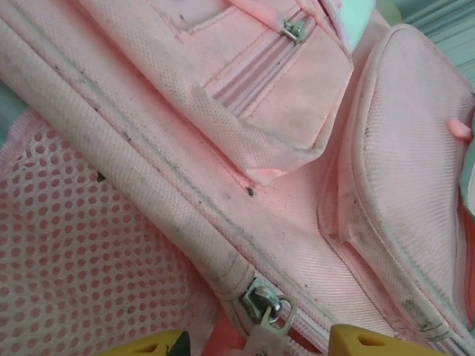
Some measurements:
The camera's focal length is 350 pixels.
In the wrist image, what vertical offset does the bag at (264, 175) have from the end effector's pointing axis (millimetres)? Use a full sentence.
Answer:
The up/down move of the end effector in its own frame that lines it up with the bag is 33mm up.
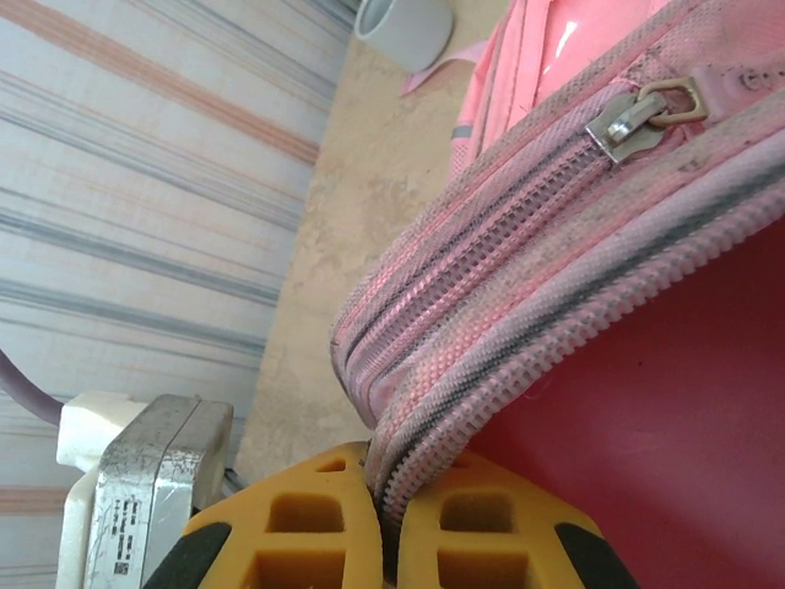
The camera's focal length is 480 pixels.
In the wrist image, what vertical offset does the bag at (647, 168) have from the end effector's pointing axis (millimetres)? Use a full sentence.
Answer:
The up/down move of the end effector in its own frame that lines it up with the bag at (647, 168) is 58mm up.
